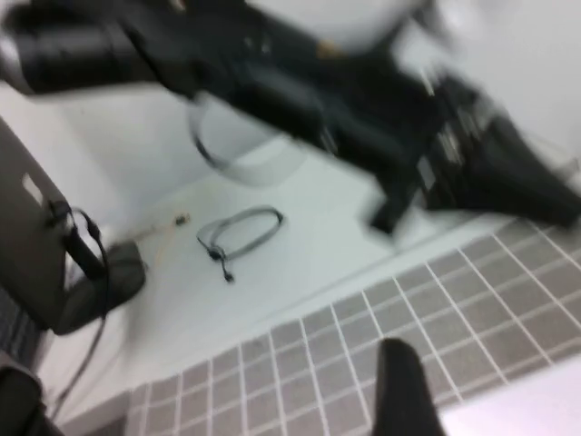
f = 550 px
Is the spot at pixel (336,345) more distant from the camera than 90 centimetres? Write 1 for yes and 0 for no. 0
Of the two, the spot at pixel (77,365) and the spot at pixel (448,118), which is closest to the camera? The spot at pixel (448,118).
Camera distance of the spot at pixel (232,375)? 60.6 centimetres.
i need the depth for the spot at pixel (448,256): 57.9 centimetres.
